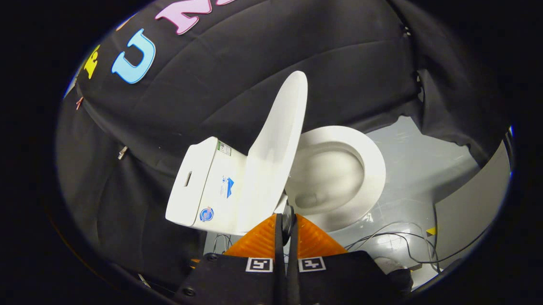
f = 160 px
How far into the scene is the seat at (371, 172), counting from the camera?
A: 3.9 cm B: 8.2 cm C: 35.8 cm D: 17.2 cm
C
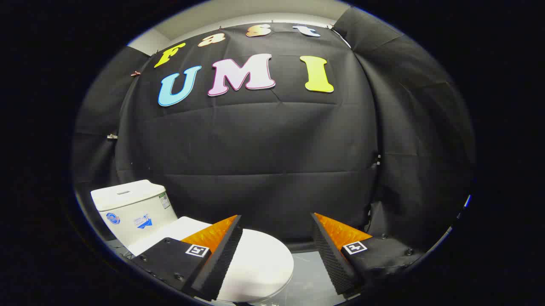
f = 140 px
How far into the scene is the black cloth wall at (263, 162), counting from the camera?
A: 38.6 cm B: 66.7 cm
B
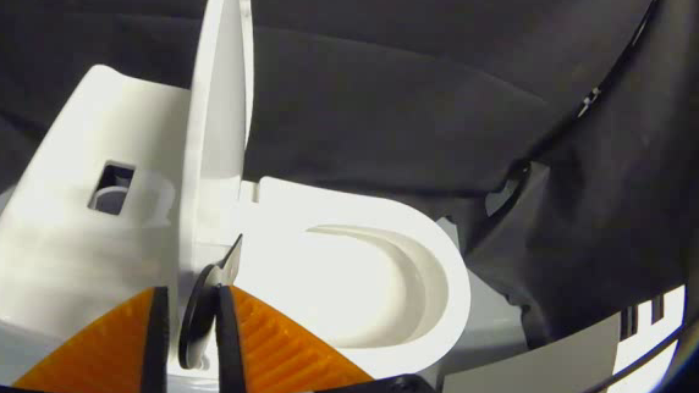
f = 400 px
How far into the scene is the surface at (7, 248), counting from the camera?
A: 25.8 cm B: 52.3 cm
A
